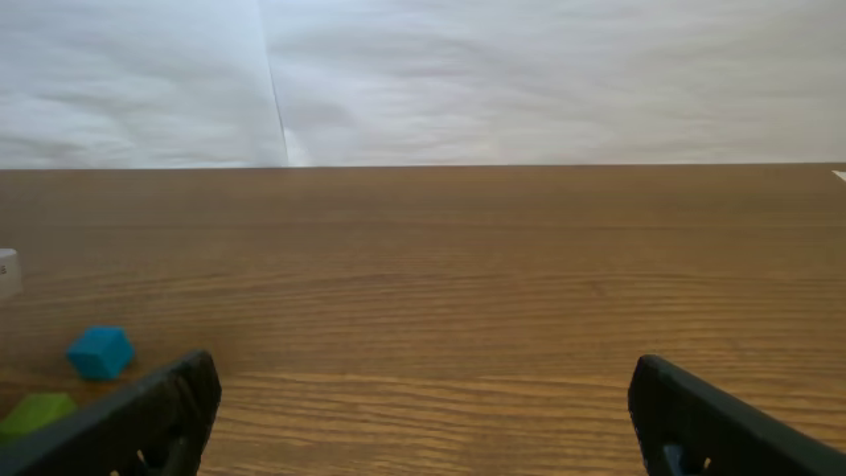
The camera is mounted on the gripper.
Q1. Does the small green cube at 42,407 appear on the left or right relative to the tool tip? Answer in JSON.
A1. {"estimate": "left"}

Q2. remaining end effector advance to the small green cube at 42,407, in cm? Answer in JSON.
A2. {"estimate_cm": 10.7}

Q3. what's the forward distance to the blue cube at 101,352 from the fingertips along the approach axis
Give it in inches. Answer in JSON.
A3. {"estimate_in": 6.2}

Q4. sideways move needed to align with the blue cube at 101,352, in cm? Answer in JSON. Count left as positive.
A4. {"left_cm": 23.4}

